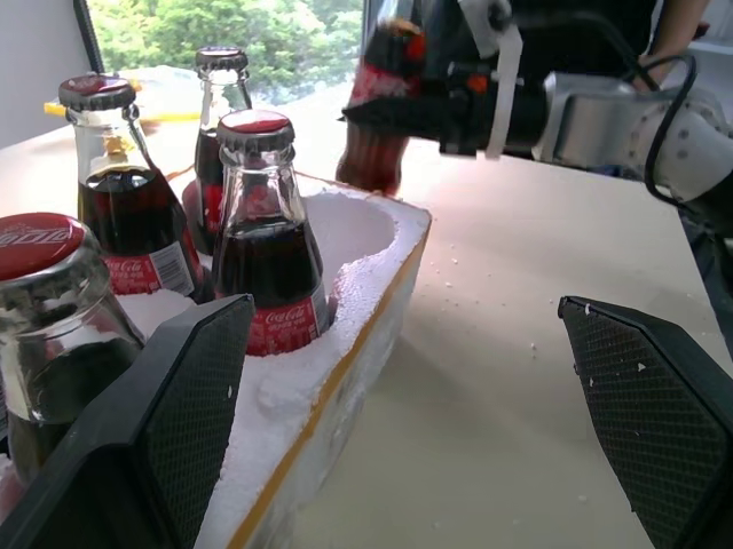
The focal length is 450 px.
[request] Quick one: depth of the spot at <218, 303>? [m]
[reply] 0.094m
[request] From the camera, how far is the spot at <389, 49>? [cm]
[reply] 29.1cm
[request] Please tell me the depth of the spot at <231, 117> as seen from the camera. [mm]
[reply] 176mm
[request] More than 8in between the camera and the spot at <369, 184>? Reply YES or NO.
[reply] YES
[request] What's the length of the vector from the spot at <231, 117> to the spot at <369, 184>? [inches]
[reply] 7.2in
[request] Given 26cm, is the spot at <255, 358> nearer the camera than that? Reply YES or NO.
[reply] YES
